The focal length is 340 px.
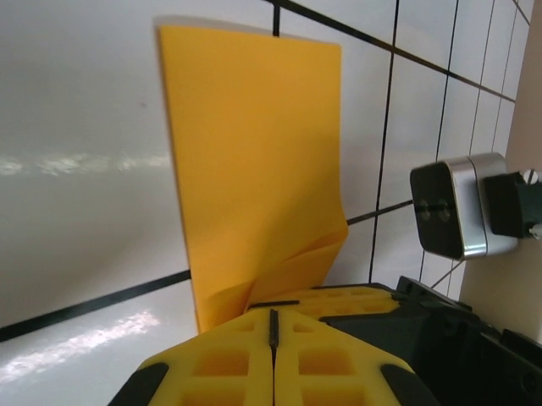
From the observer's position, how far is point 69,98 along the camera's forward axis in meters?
0.08

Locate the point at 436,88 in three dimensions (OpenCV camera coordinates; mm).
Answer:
(129, -90, 256)

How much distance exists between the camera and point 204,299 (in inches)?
4.99

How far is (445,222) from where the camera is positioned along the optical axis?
0.466 ft

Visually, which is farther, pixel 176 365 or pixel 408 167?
pixel 408 167

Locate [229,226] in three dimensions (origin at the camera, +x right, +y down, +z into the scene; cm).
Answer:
(-1.6, 0.8, 13.0)

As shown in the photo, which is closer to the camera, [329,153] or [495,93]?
[329,153]

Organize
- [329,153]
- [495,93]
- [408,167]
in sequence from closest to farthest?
[329,153], [408,167], [495,93]

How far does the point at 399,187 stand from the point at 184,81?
18.0 centimetres

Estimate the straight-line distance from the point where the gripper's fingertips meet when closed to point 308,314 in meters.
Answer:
0.04

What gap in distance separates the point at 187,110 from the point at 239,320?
67mm

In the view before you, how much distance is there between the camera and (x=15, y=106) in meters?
0.08

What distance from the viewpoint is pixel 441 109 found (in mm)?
271

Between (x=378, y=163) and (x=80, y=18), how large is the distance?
173 millimetres

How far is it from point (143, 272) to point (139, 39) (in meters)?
0.07

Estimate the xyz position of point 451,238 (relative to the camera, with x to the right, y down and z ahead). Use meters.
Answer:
(0.076, 0.014, 0.139)

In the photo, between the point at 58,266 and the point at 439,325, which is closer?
the point at 58,266

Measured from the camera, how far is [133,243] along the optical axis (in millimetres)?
103

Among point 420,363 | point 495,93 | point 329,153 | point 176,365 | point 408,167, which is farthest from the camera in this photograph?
point 495,93

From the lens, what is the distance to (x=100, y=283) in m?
0.10

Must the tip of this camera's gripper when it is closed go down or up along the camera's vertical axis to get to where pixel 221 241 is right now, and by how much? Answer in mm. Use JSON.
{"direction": "up", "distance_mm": 20}

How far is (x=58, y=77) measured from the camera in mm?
82

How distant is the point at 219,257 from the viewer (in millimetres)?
129

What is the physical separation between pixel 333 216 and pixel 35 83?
5.52 inches

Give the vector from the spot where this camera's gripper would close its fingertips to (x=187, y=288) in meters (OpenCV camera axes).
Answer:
(-0.031, -0.004, 0.027)

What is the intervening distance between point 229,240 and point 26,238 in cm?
6.6

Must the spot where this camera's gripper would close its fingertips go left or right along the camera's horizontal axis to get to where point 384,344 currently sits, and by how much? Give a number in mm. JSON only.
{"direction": "right", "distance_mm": 38}
